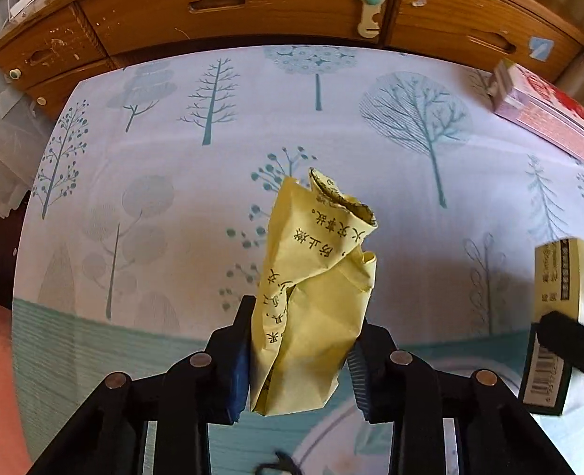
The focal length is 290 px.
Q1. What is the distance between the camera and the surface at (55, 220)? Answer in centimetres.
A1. 18.7 centimetres

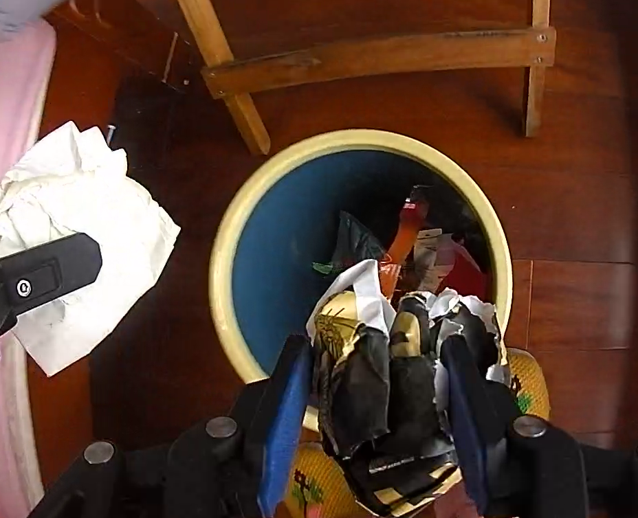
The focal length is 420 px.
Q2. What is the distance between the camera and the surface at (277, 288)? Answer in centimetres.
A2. 42.0 centimetres

